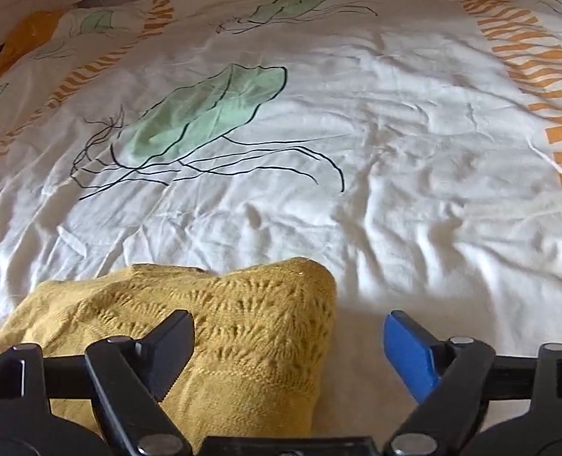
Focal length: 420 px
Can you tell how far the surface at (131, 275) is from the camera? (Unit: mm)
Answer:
roughly 251 mm
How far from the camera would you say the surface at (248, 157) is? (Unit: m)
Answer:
roughly 0.394 m
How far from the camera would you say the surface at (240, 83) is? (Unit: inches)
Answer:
roughly 22.8 in
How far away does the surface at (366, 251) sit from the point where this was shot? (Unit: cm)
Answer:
roughly 25.8 cm
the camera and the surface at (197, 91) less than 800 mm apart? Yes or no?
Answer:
yes
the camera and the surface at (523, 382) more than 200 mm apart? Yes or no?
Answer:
no
